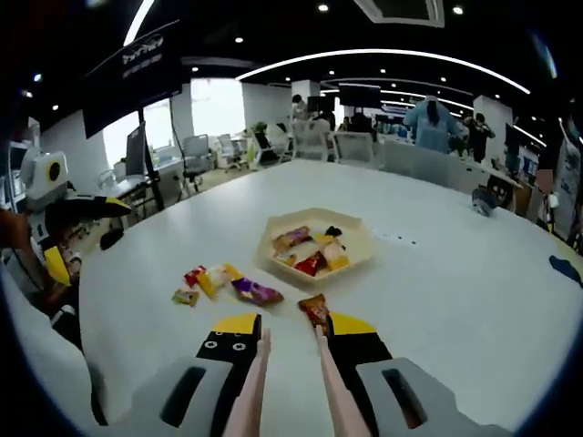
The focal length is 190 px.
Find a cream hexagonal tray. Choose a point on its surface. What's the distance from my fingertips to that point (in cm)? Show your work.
Where the fingertips would meet: at (311, 303), depth: about 12.8 cm
Cream hexagonal tray: at (355, 238), depth: about 36.6 cm
Ahead = object depth - fingertip depth = 36.6 - 12.8 = 23.8 cm
Right of the fingertips: about 10.8 cm
Down from the fingertips: about -2.8 cm
Straight-line distance = sqrt(ahead^2 + right^2 + down^2) = sqrt(23.8^2 + 10.8^2 + (-2.8)^2) = 26.3 cm
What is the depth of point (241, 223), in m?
0.46
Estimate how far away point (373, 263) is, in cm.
31.2
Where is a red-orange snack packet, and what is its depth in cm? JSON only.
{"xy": [314, 307], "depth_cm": 23.4}
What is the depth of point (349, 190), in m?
0.62
